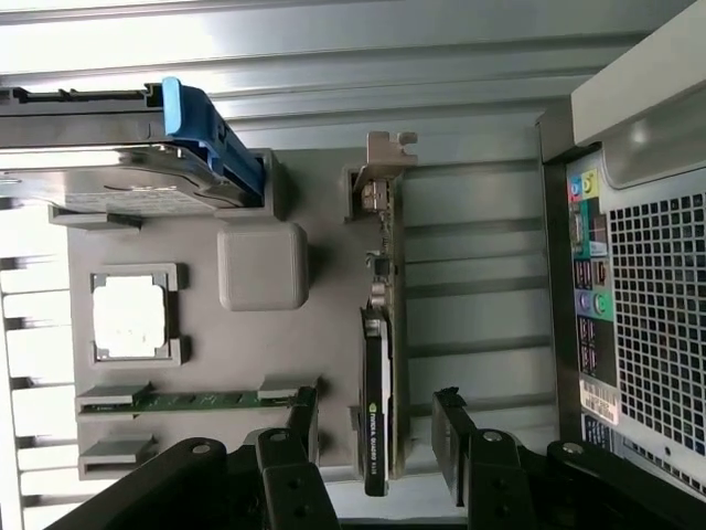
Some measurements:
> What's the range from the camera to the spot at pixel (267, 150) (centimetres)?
24.3 cm
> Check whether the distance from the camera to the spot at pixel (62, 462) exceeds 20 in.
No
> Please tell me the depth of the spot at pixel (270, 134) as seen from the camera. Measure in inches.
11.3 in
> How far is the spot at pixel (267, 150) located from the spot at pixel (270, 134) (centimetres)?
5.1 cm
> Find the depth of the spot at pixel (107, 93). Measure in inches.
5.2 in
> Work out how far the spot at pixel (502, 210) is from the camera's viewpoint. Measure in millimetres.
290 mm
